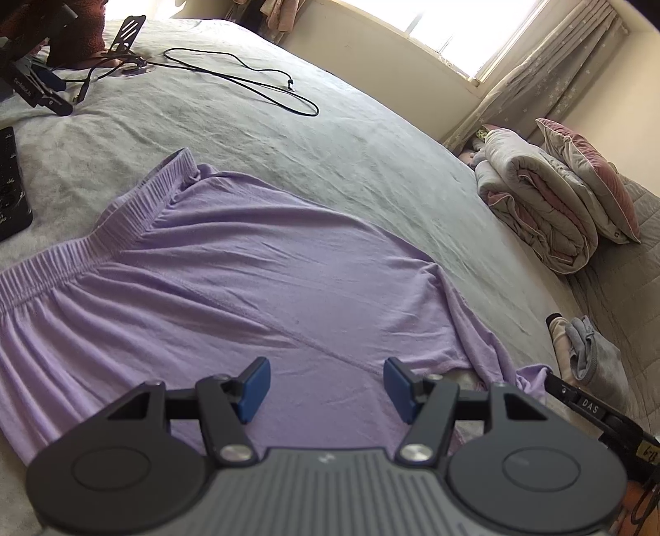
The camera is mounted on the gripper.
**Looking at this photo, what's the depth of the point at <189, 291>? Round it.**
About 17 cm.

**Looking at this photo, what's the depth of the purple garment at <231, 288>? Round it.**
About 19 cm.

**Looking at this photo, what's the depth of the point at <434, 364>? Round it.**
About 24 cm.

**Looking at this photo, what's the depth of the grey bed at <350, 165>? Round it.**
About 45 cm.

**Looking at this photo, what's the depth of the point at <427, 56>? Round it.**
About 171 cm.

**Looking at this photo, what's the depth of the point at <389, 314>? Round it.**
About 26 cm.

